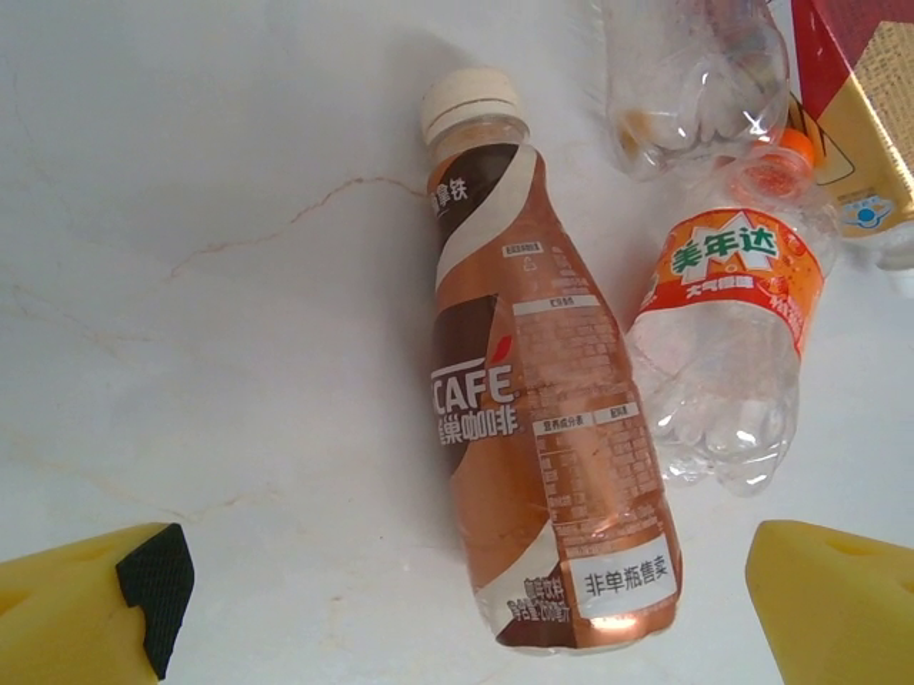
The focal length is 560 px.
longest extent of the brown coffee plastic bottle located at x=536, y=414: 16.1cm
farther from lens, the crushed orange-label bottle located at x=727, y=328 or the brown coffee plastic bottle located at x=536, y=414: the crushed orange-label bottle
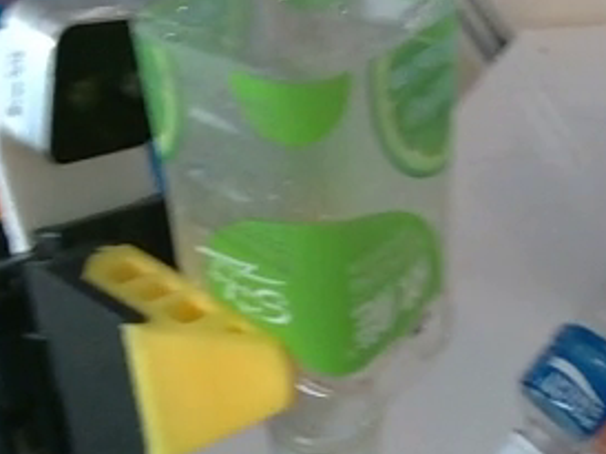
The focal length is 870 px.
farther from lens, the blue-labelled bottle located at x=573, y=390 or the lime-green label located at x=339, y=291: the blue-labelled bottle
